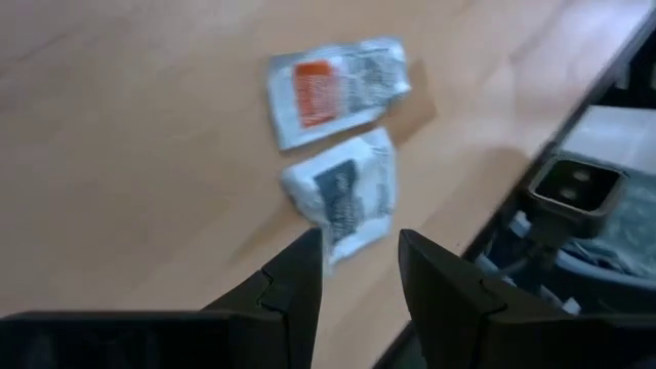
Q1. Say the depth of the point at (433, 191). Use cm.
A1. around 18.3 centimeters

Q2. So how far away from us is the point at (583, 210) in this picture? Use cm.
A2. around 20.4 centimeters

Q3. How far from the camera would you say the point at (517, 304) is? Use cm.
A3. around 5.9 centimeters

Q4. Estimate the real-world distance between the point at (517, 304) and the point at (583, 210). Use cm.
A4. around 19.1 centimeters

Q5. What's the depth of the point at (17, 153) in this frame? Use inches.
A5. around 2.9 inches

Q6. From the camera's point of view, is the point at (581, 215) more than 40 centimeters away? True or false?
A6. false

